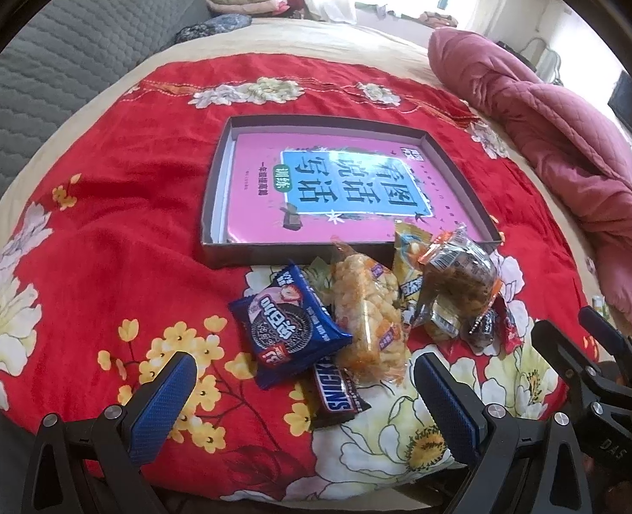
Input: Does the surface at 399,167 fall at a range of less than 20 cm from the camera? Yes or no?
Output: no
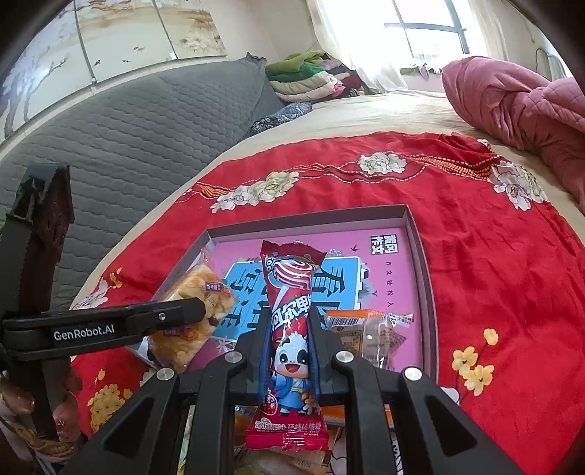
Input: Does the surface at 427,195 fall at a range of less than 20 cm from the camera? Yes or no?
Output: no
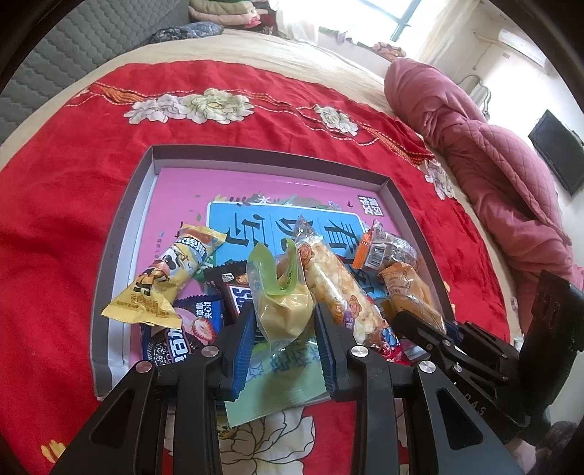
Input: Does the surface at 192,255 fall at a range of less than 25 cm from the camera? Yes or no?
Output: yes
